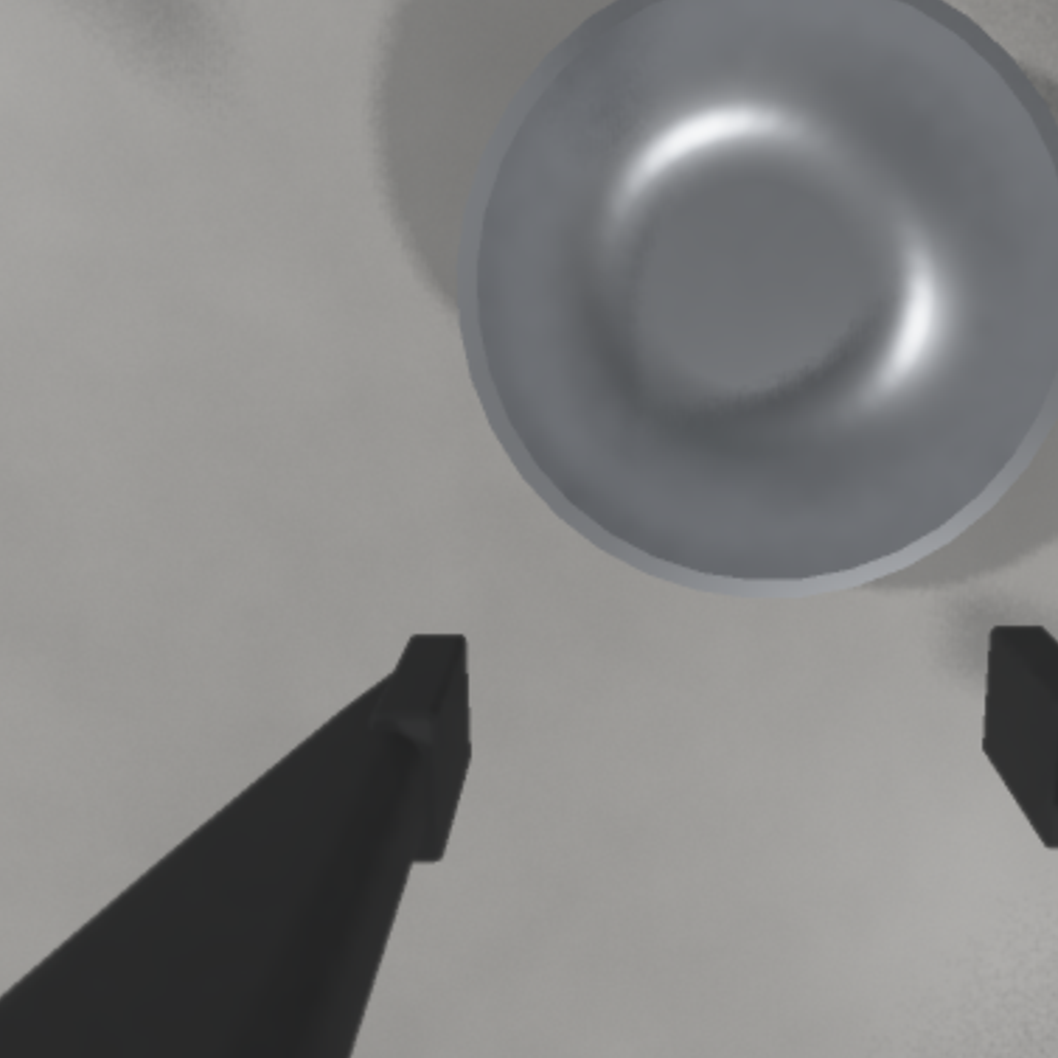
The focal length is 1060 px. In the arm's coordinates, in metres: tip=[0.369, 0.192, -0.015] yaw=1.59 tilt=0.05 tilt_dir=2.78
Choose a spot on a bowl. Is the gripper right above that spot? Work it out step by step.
Bowl: pixel (773, 276)
Going straight down, the gripper lands at: (681, 517)
Offset right in the picture: about 0.018 m
Offset up in the picture: about 0.041 m
Picture right, in the arm's axes = (cos(yaw), sin(yaw)) = (cos(1.59), sin(1.59)) = (-0.019, 1.000)
Picture up, in the arm's axes = (-sin(yaw), cos(yaw)) = (-1.000, -0.019)
Move = offset right * picture right + offset up * picture up = 0.018 * (-0.019, 1.000) + 0.041 * (-1.000, -0.019) = (-0.041, 0.017) m
New position = tip + move = (0.369, 0.192) + (-0.041, 0.017) = (0.328, 0.209) m
Length of the move = sqrt((-0.041)^2 + 0.017^2) = 0.044 m
Lined up (within 0.02 m)? 0.044 >= 0.02, so no
